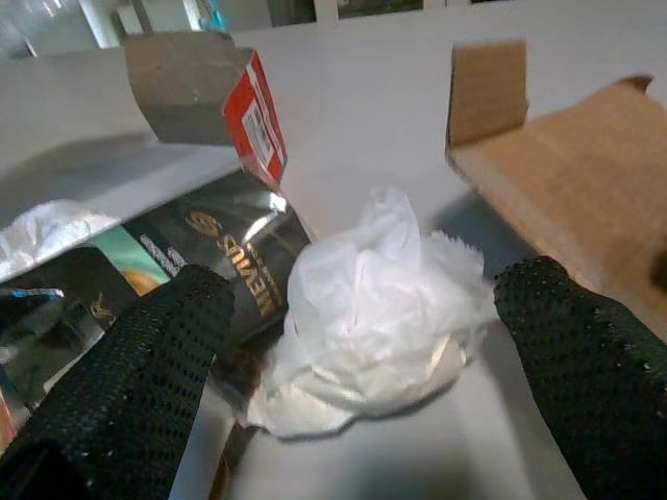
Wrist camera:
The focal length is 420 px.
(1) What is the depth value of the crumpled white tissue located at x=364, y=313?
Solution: About 0.097 m.
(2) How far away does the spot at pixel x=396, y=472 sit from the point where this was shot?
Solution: About 0.096 m.
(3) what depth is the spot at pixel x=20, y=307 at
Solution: About 0.090 m.
